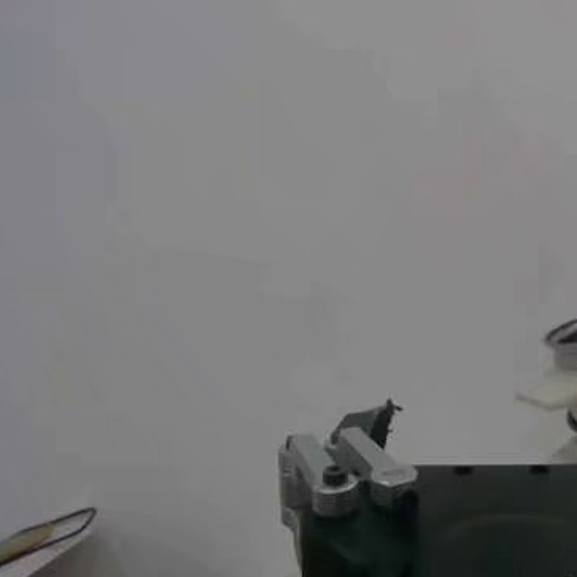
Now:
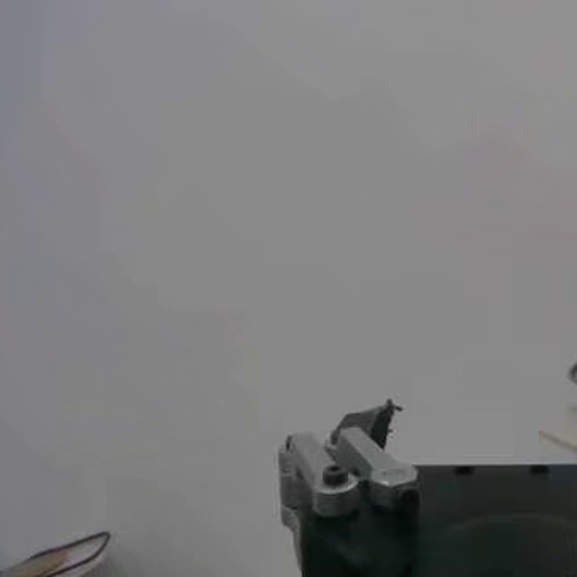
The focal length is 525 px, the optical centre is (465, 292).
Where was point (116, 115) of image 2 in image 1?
[91, 90]
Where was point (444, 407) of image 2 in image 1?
[426, 380]
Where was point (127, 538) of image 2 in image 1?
[114, 513]
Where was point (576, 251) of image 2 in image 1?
[554, 226]
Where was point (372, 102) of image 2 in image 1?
[351, 78]
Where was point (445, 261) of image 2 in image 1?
[426, 236]
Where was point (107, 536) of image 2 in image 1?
[93, 511]
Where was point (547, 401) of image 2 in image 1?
[527, 372]
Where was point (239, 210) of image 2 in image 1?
[218, 187]
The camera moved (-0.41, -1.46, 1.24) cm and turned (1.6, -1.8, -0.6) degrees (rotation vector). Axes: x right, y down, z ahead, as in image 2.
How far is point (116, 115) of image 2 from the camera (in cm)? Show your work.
Same point in image 1: (91, 90)
Lens distortion: small
Without the rotation = (91, 90) rotated by (-1.6, 1.8, 0.6) degrees = (121, 107)
Parallax in y = 107 − 115 = -8 px, too small to triangulate
Depth by eye ≈ 63.9 cm
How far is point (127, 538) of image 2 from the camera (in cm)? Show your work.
Same point in image 1: (114, 513)
Lens distortion: small
Without the rotation = (114, 513) rotated by (-1.6, 1.8, 0.6) degrees = (131, 522)
Parallax in y = 522 − 538 = -16 px
Pixels from centre = 522 − 292 = 230 px
Depth = (focal length × move down − pixels from centre × move ahead) ÷ parallax = (525 × (-1.46) − 230 × 1.24) ÷ (-16) = (-766.5 − 285.2) ÷ (-16) = -1051.7 ÷ (-16) = 65.7 cm
